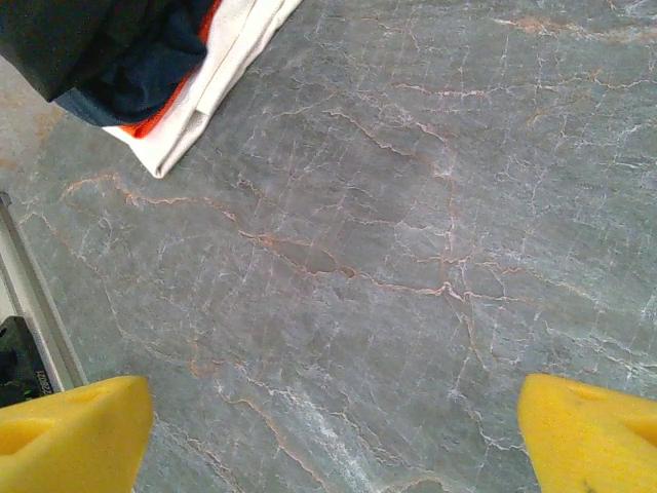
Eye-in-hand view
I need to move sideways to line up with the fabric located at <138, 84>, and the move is 14.6 cm left.
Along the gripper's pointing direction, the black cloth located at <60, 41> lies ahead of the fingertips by 20.2 cm.
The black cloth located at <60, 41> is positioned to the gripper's left.
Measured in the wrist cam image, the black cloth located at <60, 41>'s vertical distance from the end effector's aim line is 7.7 cm up.
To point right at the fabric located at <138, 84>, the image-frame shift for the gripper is up.
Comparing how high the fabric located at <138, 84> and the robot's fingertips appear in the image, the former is higher.
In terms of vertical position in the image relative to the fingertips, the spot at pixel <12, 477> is further down.
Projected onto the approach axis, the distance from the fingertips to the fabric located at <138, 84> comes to 25.0 cm.
